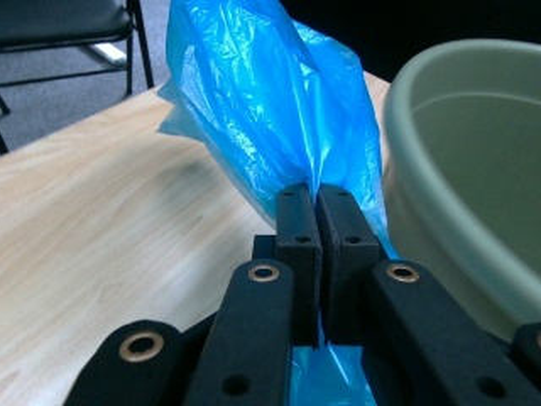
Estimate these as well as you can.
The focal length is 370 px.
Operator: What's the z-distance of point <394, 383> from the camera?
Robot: 2.6 in
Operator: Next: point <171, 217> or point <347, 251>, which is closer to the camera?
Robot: point <347, 251>
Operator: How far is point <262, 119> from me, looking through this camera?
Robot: 5.4 in
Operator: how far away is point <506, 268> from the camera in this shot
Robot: 4.5 in
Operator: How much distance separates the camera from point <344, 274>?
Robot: 3.2 in
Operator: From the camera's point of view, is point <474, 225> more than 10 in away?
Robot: nope
